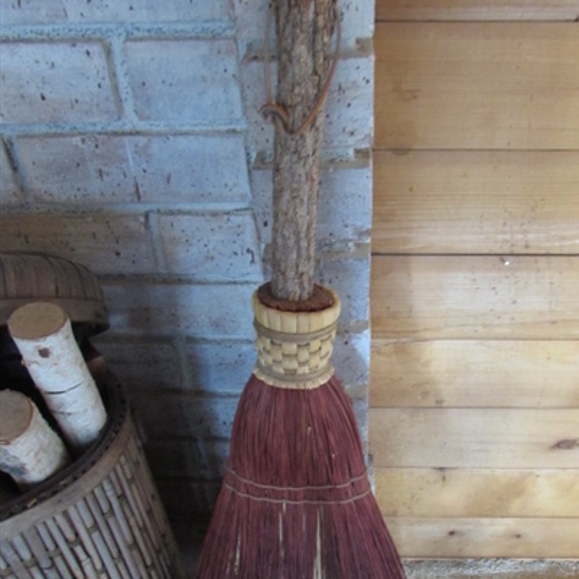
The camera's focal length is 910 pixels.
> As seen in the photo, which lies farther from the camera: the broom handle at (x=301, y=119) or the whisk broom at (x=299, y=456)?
whisk broom
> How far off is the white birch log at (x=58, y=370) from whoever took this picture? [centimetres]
76.6
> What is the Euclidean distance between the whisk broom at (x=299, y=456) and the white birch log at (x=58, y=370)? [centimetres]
23.3
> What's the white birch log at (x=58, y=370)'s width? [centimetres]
4.6
